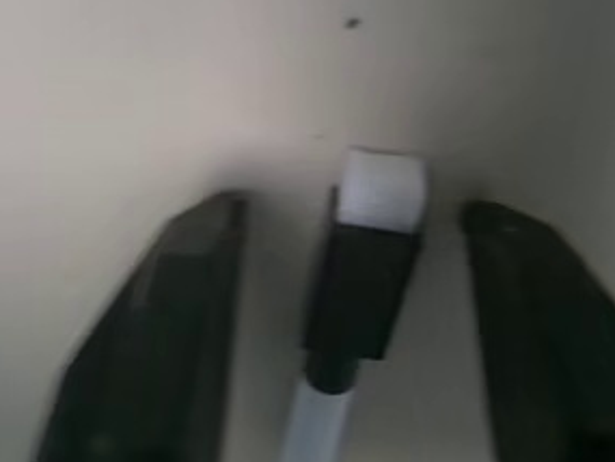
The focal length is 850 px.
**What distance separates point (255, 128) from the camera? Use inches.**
4.3

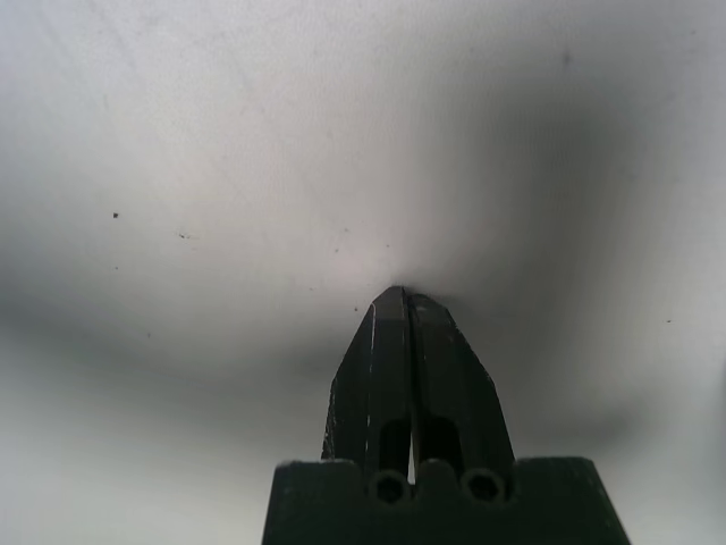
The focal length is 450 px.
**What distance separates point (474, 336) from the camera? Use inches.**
5.1

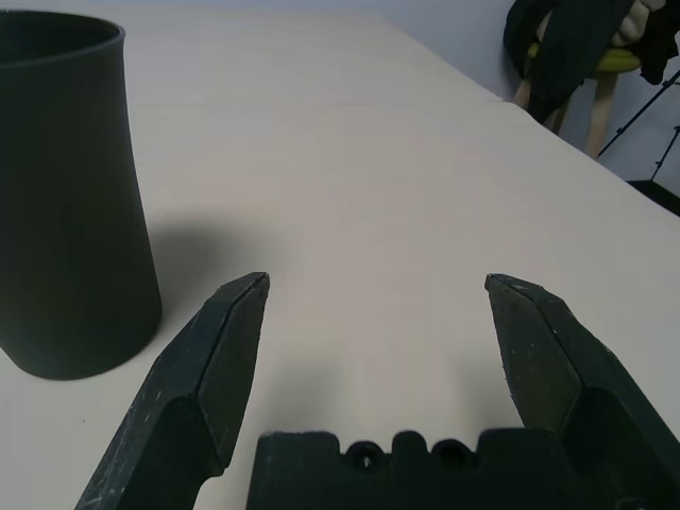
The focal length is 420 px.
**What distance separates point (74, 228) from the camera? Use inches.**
4.9

